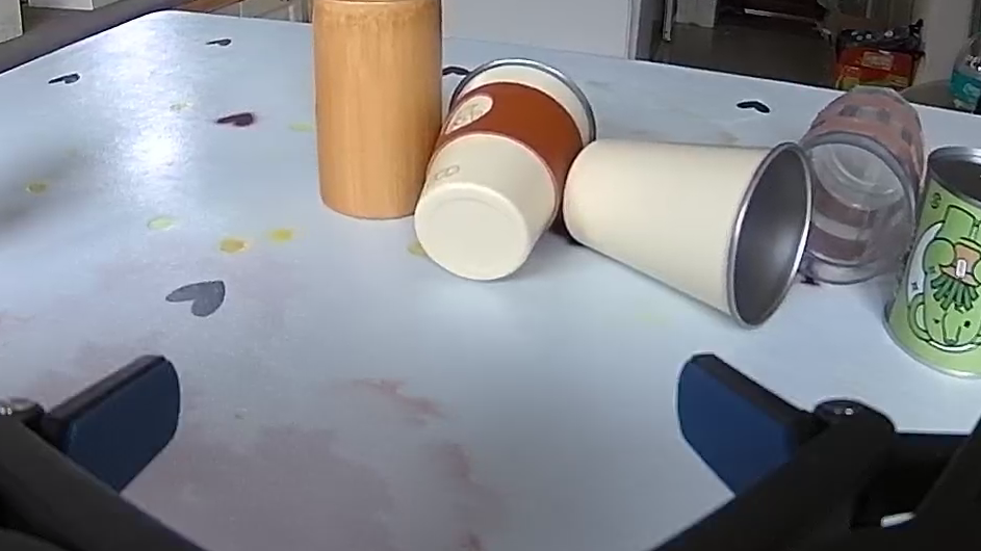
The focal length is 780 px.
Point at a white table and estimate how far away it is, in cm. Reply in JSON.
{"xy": [315, 385], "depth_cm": 30.1}
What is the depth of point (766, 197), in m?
0.34
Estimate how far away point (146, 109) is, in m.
0.58
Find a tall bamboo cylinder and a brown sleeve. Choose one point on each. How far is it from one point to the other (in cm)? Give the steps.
Tall bamboo cylinder: at (378, 99), depth: about 39.9 cm
Brown sleeve: at (527, 121), depth: about 38.6 cm
Gap across the image: about 7.7 cm
Depth gap = 39.9 - 38.6 = 1.3 cm
Straight-line distance = sqrt(gap across the image^2 + depth gap^2) = sqrt(7.7^2 + 1.3^2) = 7.8 cm
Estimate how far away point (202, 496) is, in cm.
24.4
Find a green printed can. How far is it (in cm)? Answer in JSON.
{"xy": [971, 260], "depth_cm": 27.2}
